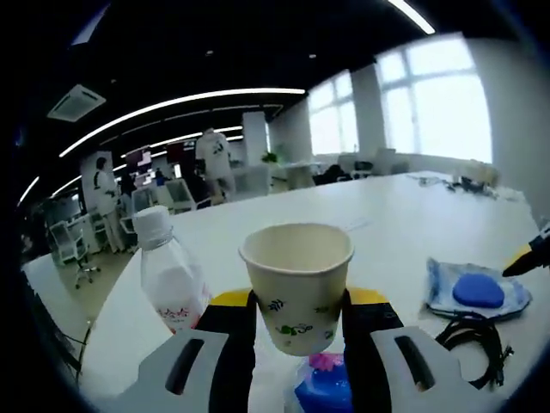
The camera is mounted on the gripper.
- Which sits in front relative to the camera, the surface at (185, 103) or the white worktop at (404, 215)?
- the white worktop at (404, 215)
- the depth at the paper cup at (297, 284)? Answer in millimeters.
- 75 millimeters
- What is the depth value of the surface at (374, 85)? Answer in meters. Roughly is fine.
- 2.26 meters
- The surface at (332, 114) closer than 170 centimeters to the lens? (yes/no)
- no
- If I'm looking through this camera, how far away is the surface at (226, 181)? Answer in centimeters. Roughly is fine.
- 219 centimeters
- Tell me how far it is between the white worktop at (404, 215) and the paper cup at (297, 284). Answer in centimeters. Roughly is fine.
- 56 centimeters
